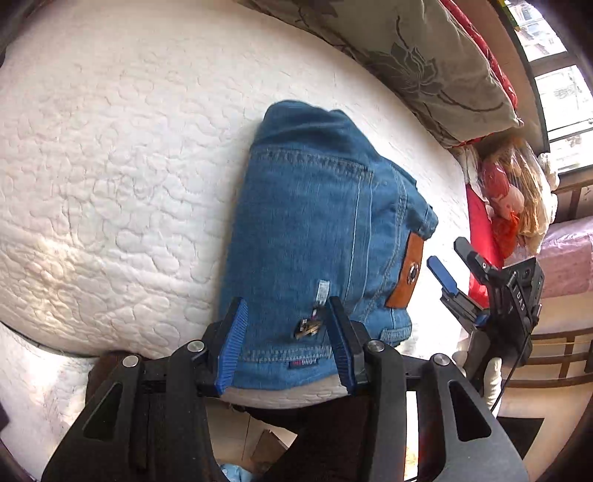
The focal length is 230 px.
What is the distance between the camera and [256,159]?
0.546 ft

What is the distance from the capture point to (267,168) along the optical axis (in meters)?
0.162

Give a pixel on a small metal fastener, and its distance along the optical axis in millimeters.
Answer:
[307,328], 164 millimeters

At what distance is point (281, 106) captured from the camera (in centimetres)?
17.1

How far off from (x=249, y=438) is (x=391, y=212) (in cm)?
104.4

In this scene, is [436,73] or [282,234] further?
[436,73]

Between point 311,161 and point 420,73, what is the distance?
0.406 meters

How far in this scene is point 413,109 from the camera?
42.1 centimetres

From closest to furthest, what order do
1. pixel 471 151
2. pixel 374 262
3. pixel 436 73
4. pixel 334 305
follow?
pixel 334 305 < pixel 374 262 < pixel 436 73 < pixel 471 151

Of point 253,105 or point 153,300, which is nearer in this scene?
point 153,300

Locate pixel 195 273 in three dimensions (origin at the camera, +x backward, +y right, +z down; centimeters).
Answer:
(-16.8, -7.0, 2.3)

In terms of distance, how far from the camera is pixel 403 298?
0.736 ft

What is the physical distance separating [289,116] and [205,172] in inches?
3.28

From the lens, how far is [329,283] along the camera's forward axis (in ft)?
0.549

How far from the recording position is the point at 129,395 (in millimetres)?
46

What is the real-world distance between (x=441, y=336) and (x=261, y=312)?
1.390 ft

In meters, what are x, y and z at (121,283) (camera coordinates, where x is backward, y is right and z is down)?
(-0.141, -0.126, 0.030)

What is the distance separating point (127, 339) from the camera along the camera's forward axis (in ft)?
0.479

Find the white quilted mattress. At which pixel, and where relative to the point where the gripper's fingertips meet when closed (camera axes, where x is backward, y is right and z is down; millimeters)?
(111, 185), offset (-3, -133, -79)
